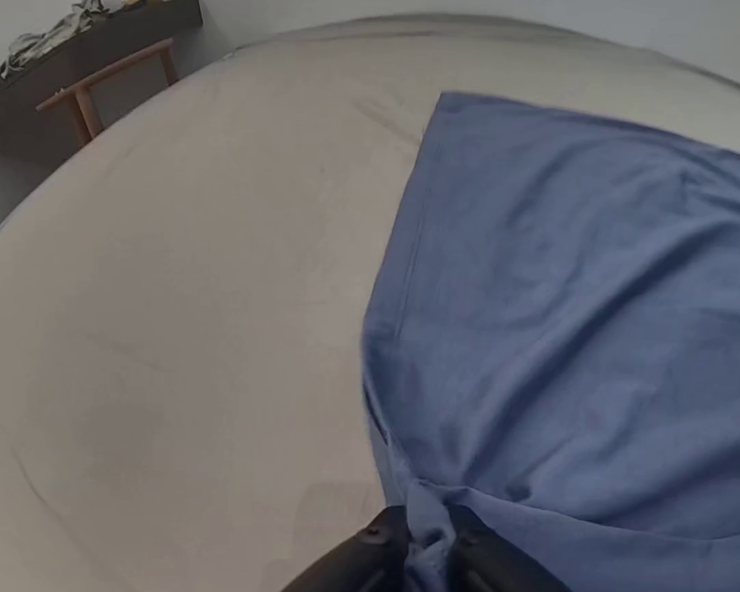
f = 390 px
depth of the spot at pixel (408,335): 19.3 cm
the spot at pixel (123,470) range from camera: 15.8 cm
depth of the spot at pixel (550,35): 85.4 cm
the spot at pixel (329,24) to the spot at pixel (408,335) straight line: 132.8 cm
